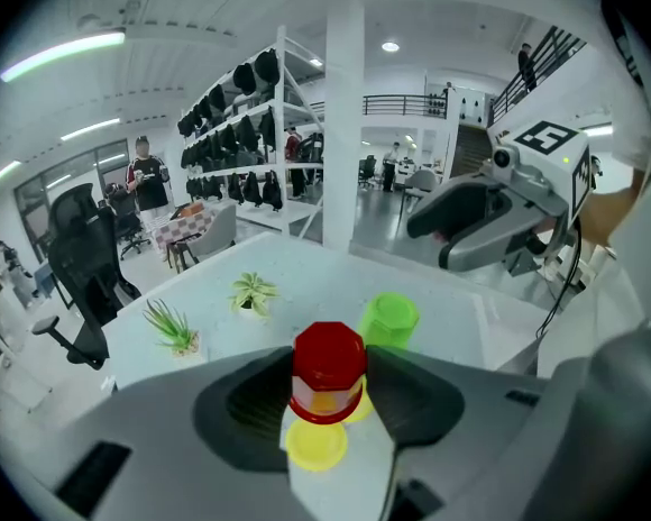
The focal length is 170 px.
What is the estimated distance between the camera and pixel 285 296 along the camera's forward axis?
1.214 ft

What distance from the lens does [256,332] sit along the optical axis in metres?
0.28

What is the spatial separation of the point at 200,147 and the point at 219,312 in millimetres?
1937

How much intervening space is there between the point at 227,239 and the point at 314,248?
0.99m

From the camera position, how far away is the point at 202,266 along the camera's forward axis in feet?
1.50

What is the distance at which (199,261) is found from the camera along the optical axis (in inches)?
40.71

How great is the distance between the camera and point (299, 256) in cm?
52.1

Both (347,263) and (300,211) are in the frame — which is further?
(300,211)

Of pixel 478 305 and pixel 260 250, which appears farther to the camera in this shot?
pixel 260 250

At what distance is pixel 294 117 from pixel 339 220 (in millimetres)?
962

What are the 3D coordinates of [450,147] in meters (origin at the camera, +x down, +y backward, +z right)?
(-1.835, -2.060, 1.997)

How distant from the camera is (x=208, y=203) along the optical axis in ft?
5.61

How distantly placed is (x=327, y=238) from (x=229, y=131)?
1266 mm

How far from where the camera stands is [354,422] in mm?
165

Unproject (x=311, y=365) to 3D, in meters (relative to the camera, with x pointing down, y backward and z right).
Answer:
(0.059, -0.085, -0.008)

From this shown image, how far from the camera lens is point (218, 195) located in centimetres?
158.8

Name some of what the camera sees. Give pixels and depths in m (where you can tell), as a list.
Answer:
- yellow cup (315, 442)
- upside-down red cup (330, 371): 0.083 m

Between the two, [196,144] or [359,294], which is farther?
[196,144]
